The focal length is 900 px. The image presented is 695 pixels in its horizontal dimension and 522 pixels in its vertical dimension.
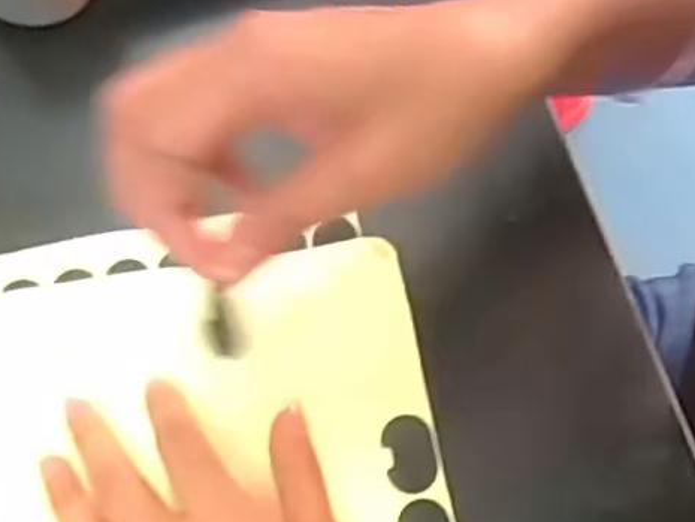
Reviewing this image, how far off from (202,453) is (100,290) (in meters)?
0.093

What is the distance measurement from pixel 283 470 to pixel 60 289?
0.405ft

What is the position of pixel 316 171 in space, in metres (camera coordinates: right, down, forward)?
(-0.009, -0.025, 0.253)

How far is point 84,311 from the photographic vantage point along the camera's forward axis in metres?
0.363

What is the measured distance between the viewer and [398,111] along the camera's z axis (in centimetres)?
24.7

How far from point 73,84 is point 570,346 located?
27.0cm

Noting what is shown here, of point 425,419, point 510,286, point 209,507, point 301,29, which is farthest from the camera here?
point 510,286

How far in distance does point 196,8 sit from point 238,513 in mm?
262

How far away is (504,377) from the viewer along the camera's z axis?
424 mm

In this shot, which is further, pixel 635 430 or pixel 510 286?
pixel 510 286

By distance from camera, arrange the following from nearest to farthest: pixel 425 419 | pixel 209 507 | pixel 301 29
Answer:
pixel 301 29, pixel 209 507, pixel 425 419

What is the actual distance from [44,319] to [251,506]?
0.412ft

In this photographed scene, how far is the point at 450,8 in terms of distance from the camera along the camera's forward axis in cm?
27.4

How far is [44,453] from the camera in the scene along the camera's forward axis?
0.337m

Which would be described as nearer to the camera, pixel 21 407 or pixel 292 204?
pixel 292 204

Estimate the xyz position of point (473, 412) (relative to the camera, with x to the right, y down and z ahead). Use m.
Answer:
(0.059, 0.072, 0.424)

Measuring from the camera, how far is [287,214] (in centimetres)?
26.1

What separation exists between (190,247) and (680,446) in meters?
0.205

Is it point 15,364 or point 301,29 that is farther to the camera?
point 15,364

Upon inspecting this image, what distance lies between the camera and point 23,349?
35.7 centimetres

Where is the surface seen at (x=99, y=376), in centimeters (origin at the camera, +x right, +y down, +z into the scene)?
(-9.6, 4.5, 34.9)

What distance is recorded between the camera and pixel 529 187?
1.333 ft

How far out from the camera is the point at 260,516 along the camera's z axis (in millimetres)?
296
